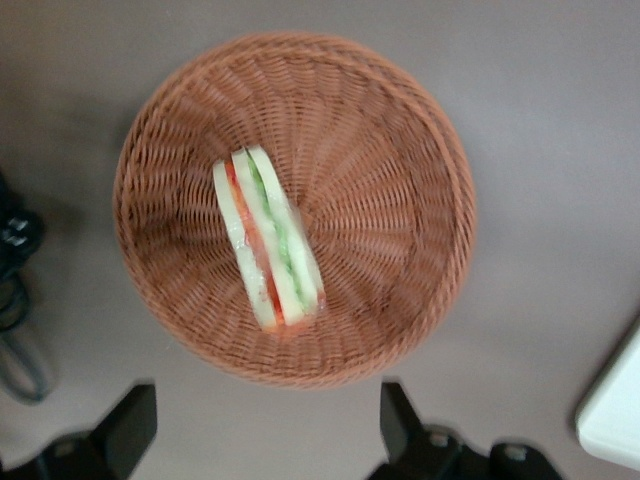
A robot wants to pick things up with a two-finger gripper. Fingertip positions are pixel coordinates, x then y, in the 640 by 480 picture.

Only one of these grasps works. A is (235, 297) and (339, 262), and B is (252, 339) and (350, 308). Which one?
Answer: A

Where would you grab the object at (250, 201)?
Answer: [[227, 254], [308, 213]]

